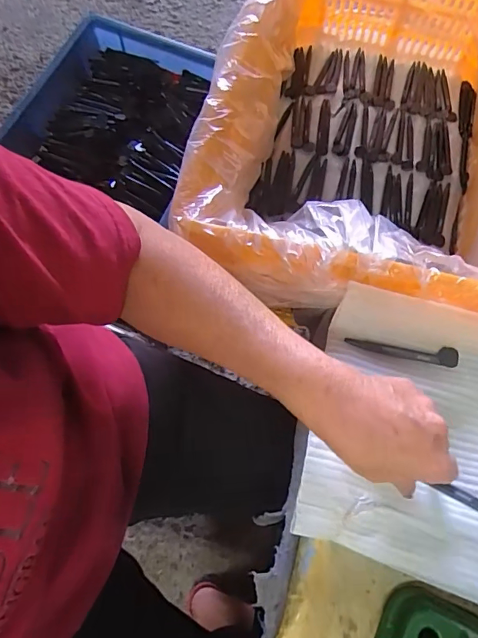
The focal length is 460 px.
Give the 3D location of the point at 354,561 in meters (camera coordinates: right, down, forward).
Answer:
(0.086, 0.177, 0.347)

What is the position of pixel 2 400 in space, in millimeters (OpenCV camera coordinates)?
(-120, 40, 245)

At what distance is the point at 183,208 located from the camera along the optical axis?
1.341 ft

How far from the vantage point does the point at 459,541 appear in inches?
13.31

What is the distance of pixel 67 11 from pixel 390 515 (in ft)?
4.42

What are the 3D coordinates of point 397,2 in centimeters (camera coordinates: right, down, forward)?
(22.1, -44.2, 58.9)

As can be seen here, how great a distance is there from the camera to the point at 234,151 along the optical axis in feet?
1.48

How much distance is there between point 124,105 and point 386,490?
2.113ft

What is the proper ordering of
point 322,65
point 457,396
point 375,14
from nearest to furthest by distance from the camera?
point 457,396 → point 375,14 → point 322,65

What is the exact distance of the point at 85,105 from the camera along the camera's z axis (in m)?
0.69

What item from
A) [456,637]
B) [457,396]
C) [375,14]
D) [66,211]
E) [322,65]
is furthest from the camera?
[322,65]

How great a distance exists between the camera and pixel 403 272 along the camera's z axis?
1.267 ft

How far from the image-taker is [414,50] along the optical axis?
64.9 centimetres

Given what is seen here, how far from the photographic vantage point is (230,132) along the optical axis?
449 millimetres

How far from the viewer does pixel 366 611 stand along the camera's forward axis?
34.4cm

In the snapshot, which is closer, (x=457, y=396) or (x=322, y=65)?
(x=457, y=396)

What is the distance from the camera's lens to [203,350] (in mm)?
323

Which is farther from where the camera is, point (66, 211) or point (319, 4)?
point (319, 4)

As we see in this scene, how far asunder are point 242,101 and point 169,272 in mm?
242

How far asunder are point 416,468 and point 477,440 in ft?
0.38

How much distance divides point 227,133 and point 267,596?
405 millimetres

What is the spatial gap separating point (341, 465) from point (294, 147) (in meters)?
0.46

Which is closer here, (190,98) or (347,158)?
(347,158)
